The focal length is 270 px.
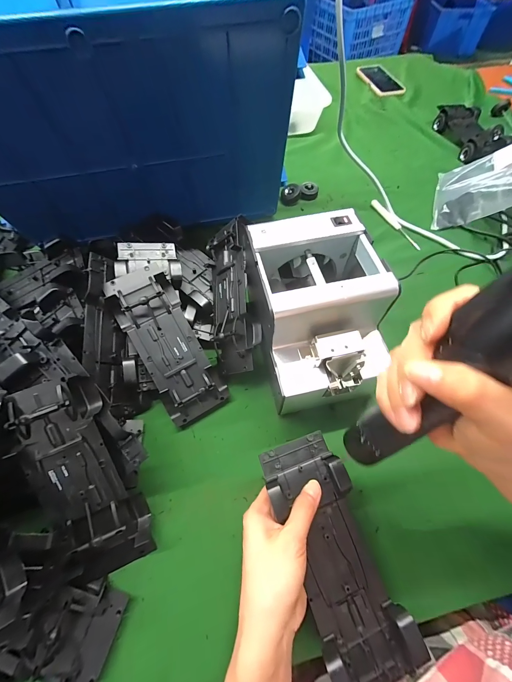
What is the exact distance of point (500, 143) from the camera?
1.843 ft

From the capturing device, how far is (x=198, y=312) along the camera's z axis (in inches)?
14.46

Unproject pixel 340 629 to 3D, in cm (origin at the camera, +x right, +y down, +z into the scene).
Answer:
(7.1, 24.3, 23.0)

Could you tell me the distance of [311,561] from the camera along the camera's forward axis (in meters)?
0.248

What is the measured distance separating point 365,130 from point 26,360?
824mm

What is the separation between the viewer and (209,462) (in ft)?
1.051

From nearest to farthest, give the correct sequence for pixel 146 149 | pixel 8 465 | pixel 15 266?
pixel 8 465, pixel 146 149, pixel 15 266

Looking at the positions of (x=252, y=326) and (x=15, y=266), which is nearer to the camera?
(x=252, y=326)

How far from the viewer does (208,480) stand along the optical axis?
31.3 cm

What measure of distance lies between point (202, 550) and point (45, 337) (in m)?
0.271

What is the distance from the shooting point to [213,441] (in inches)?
13.00

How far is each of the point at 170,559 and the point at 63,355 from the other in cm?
23.5

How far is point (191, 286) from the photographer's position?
1.271ft

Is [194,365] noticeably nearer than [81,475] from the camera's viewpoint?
No

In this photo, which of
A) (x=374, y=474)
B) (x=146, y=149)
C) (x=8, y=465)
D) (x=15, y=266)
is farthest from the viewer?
(x=15, y=266)

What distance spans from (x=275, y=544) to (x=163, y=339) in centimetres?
24.1

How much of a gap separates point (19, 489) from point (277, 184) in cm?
49.5

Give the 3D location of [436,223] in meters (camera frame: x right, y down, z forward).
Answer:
(0.330, -0.216, 0.499)

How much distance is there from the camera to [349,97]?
0.732m

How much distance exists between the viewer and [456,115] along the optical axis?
629 mm

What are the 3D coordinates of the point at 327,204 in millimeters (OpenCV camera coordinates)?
(139, -266, 534)

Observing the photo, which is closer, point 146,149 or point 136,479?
point 136,479

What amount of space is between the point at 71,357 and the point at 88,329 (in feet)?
0.173
